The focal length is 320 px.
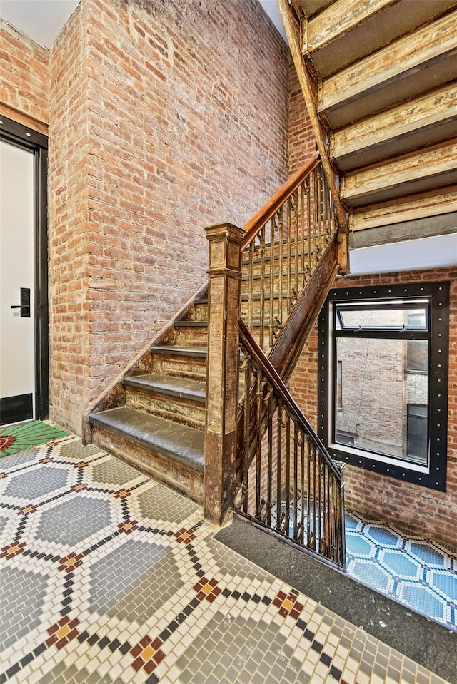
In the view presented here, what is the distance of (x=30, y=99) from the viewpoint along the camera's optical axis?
242 centimetres

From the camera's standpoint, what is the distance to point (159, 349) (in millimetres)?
2516

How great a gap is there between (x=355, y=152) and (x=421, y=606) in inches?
143

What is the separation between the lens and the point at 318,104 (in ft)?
6.03

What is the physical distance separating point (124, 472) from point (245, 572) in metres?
0.97

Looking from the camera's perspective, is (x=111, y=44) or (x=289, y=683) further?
(x=111, y=44)

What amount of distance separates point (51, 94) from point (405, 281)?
3824mm

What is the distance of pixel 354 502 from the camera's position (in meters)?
3.96

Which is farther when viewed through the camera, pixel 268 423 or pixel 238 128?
pixel 238 128

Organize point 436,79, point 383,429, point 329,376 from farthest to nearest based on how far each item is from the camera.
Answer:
point 383,429 → point 329,376 → point 436,79

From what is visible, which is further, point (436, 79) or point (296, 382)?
point (296, 382)

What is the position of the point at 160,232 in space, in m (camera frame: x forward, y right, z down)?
(2.66, -0.57, -0.92)

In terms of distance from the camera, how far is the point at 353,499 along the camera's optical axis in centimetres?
397

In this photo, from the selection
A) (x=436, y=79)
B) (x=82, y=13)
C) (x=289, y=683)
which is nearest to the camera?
(x=289, y=683)

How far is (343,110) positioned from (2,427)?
3.17 metres

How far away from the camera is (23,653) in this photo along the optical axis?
0.84 metres

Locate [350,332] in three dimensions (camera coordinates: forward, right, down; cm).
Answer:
(408, 157, -13)

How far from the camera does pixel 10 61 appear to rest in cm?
231

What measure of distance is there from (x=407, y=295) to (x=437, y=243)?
1.31 m

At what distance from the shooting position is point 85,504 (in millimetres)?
1507

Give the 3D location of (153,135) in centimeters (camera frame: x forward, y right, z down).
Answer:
(259, -62, -169)

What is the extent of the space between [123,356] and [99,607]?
1664mm

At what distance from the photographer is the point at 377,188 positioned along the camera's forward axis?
2.10 meters
